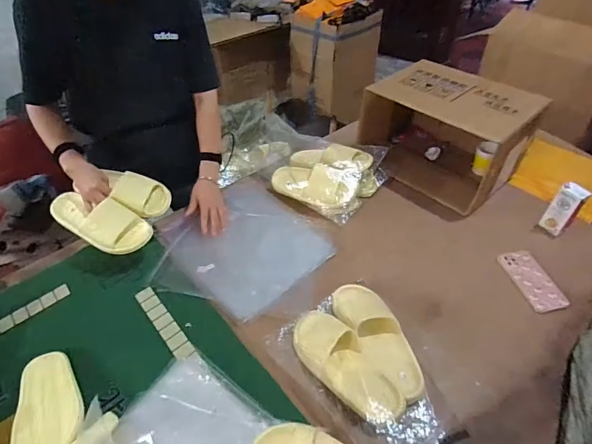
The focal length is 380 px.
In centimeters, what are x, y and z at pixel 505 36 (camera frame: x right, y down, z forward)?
(101.7, -89.8, 182.8)

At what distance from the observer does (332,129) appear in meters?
1.332

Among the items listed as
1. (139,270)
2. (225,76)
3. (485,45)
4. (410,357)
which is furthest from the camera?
(225,76)

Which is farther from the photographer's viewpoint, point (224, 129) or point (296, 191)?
point (224, 129)

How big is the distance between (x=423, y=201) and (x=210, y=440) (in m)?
0.744

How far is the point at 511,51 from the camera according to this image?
1827mm

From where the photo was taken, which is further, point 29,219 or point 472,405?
point 29,219

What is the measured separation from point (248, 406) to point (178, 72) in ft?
2.615

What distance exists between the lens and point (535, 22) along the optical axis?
170.9 centimetres

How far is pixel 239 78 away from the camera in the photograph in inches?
90.42

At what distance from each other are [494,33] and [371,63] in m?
0.607

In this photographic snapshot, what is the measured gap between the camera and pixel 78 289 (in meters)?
0.866

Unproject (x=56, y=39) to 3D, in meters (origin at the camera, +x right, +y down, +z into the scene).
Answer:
(-0.529, -0.403, 0.833)

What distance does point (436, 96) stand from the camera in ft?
3.117

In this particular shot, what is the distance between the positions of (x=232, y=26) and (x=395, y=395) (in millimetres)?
2078

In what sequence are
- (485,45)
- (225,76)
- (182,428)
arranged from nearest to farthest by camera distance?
(182,428)
(485,45)
(225,76)

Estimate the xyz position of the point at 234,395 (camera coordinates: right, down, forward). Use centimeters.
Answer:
(-10.6, 30.0, 65.3)

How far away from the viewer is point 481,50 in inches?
77.69

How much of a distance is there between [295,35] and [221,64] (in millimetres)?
513

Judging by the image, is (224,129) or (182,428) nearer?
(182,428)

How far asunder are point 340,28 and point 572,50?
101.4cm

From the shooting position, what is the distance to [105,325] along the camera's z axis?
827 millimetres

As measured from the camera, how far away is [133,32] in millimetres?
893
